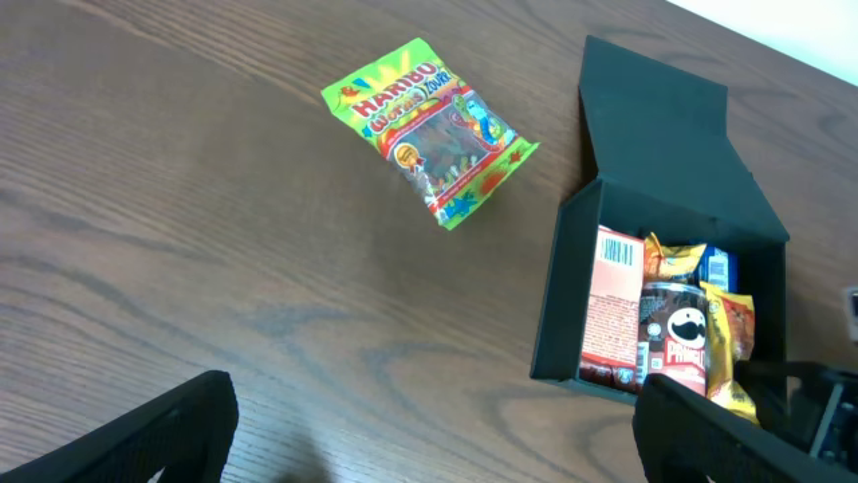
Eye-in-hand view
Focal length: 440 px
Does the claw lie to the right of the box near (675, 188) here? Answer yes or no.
no
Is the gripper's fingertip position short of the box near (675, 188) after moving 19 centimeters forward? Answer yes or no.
yes
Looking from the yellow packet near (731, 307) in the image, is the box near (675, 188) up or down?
up
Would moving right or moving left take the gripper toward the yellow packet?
right
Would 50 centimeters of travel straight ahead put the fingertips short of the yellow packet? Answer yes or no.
no
